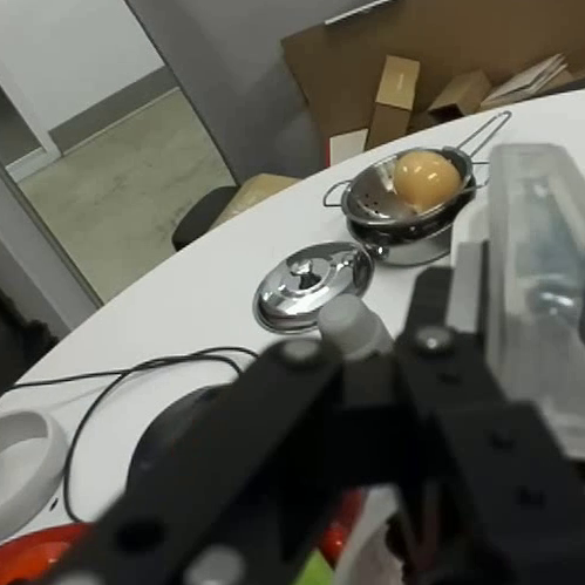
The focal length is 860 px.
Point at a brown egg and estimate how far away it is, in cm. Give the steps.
Location: (429, 182)
Endpoints: (404, 199), (446, 157)
Span in the image = √((446 - 404)² + (199 - 157)²) = 59 px
True span ≈ 4.6 cm
Depth = focal length · true span / span in the image = 860 · 4.6 / 59 = 67.1 cm
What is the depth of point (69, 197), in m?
3.12
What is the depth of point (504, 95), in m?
1.03
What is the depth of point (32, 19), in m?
3.20
